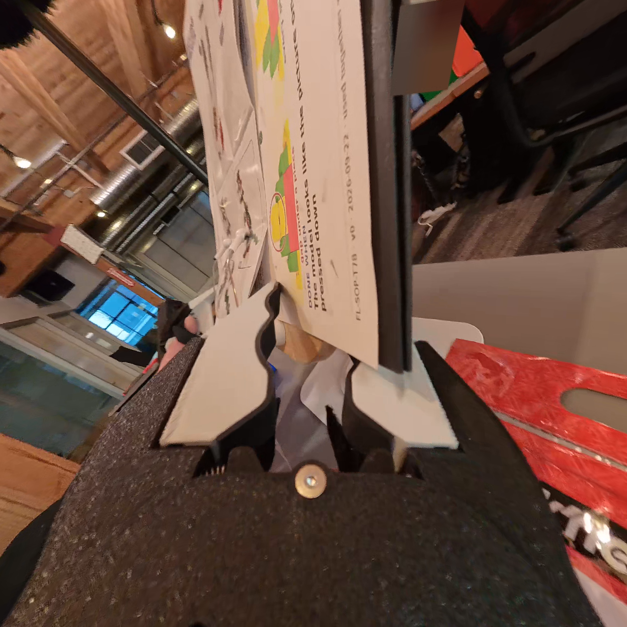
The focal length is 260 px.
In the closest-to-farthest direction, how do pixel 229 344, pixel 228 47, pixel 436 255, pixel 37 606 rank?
pixel 37 606
pixel 229 344
pixel 228 47
pixel 436 255

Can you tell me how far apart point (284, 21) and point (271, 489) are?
0.476ft

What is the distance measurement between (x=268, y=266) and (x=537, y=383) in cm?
20.7

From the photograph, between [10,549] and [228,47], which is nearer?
[228,47]

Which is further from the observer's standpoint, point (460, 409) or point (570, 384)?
point (570, 384)

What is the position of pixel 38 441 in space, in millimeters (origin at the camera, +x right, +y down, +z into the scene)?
(-3129, 1456, 2995)

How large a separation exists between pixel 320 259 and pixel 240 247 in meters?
0.15

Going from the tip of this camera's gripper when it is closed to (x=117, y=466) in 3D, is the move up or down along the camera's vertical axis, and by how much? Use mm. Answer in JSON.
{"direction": "down", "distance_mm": 48}

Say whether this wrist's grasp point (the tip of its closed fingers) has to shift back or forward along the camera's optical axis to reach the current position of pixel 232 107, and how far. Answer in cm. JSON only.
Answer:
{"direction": "forward", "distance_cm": 3.5}

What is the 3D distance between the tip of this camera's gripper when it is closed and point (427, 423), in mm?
100

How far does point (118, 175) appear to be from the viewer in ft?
13.07

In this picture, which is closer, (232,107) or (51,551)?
(51,551)

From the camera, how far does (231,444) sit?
0.06 m

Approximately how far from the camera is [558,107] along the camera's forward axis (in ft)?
2.58

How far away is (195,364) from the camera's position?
0.08m

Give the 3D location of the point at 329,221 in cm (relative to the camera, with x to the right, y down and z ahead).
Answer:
(0.5, -3.0, 8.6)

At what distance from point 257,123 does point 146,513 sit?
17.2 centimetres

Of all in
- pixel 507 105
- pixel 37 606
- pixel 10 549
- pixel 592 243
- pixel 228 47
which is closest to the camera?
pixel 37 606

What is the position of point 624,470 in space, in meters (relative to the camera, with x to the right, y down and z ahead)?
(0.160, 0.081, 0.135)

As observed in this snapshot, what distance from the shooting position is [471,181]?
1761 mm

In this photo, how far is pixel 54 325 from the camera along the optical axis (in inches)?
175.41

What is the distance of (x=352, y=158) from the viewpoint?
7.0 cm

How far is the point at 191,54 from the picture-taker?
0.30 m

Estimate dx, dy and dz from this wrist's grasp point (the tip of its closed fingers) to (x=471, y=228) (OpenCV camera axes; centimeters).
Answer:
(95.0, -49.9, 143.5)

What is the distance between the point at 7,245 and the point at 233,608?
6.31m

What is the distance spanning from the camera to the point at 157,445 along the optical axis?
0.201 feet

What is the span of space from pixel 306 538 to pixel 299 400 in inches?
14.62
